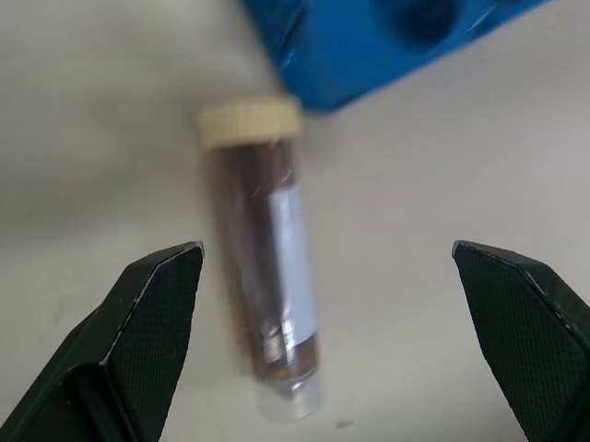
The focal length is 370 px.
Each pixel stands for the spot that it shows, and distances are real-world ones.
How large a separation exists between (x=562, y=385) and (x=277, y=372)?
108 millimetres

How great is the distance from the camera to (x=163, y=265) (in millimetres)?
78

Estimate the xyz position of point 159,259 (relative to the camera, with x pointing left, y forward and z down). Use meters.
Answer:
(0.030, 0.081, 0.008)

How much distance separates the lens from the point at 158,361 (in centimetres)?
7.2

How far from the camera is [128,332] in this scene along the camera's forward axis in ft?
0.207

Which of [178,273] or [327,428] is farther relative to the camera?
[327,428]

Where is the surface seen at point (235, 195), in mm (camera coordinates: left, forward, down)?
(22, 133, -10)

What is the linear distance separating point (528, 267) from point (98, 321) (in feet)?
0.274

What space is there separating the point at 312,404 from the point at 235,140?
0.130 metres

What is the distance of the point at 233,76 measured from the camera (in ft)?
0.467

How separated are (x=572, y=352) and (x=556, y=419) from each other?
0.043 ft

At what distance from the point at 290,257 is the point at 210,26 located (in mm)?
93

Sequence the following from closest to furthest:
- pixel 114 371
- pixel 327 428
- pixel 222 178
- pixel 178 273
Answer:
pixel 114 371 < pixel 178 273 < pixel 222 178 < pixel 327 428

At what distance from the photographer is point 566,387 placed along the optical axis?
0.062 metres

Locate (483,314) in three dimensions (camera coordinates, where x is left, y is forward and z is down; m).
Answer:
(-0.046, 0.088, 0.022)

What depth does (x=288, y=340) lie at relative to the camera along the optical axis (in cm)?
14.8

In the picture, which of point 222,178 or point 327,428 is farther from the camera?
point 327,428

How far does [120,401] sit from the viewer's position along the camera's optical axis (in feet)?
0.197

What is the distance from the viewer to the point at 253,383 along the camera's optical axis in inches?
6.45

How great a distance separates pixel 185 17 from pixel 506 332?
5.65 inches

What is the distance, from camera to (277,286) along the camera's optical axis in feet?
0.466

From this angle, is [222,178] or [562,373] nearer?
[562,373]

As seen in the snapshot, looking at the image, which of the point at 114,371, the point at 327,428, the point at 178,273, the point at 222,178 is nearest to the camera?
the point at 114,371
